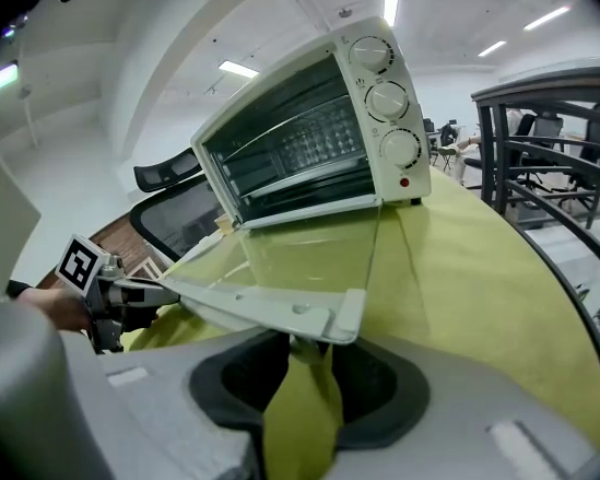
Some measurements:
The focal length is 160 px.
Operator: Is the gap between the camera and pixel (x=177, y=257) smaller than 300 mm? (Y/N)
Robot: N
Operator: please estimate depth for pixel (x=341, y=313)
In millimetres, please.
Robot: It's about 85 mm away.
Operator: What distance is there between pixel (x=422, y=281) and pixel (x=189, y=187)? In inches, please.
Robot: ~35.3 in
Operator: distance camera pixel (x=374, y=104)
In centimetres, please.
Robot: It's 15.4 cm away.
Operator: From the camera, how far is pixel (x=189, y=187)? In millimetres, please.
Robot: 690 mm.
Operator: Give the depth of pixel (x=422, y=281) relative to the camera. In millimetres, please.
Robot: Pixel (x=422, y=281) sits about 119 mm away.
